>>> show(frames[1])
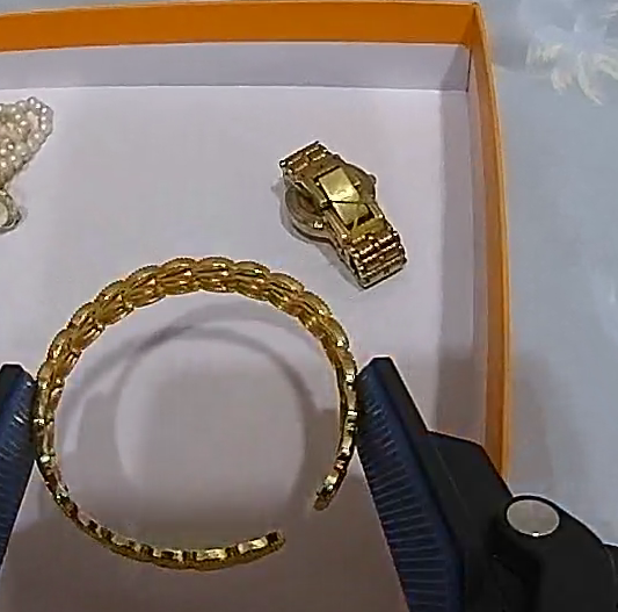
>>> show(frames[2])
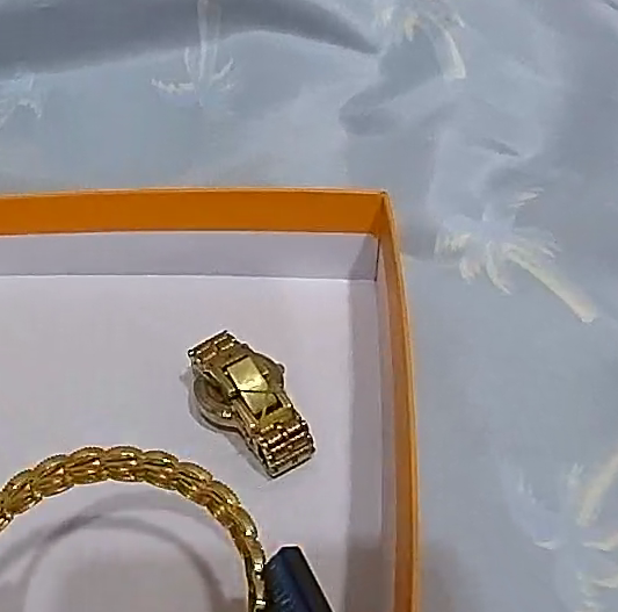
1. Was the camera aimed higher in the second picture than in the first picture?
Yes
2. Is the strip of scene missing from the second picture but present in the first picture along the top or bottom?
Bottom
